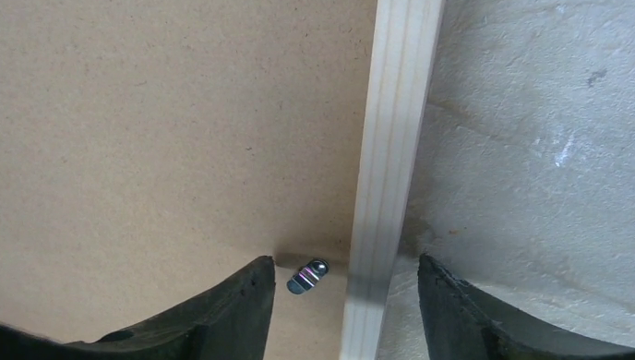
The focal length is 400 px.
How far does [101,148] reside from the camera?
17.1cm

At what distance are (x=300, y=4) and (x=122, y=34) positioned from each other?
0.066 meters

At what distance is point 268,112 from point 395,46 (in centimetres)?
5.0

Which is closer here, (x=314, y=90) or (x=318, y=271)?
(x=314, y=90)

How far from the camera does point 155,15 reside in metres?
0.135

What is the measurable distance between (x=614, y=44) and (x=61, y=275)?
10.44 inches

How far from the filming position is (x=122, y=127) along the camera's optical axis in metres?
0.163

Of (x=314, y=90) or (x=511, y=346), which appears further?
(x=314, y=90)

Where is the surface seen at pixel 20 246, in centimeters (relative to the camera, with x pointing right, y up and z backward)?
(-15.9, -3.6, -22.6)

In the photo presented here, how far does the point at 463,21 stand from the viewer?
4.17 inches

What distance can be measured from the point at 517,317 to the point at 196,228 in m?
0.134

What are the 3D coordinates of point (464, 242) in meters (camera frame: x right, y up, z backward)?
(0.052, -0.022, -0.137)

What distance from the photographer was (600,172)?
0.365 ft

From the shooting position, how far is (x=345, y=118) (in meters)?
0.130

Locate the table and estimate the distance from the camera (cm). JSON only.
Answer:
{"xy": [579, 154], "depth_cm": 11.1}

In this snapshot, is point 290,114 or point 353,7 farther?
point 290,114

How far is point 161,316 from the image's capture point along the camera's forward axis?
0.090m

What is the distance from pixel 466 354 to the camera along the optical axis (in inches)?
3.25
